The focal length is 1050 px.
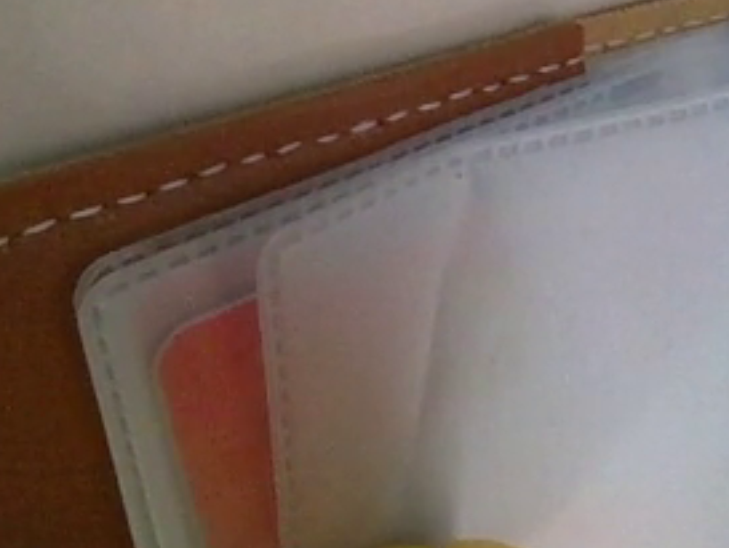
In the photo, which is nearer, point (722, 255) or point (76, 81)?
point (76, 81)

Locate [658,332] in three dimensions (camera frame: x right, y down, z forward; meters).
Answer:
(0.027, 0.005, 0.096)

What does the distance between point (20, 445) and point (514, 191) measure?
0.134 feet

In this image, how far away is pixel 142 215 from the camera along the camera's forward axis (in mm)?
72

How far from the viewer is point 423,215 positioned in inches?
3.16

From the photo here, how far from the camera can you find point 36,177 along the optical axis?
68 mm

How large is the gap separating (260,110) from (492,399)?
0.033m

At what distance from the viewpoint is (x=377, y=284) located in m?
0.081

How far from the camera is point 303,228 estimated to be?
77 mm

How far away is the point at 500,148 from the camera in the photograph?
0.265 ft

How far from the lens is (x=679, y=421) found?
0.338 ft

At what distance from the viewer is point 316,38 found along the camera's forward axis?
0.076 m

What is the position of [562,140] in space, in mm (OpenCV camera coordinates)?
(16, -11, 83)

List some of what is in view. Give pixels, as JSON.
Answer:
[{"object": "clear sleeve", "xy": [623, 338]}]

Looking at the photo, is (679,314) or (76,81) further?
(679,314)
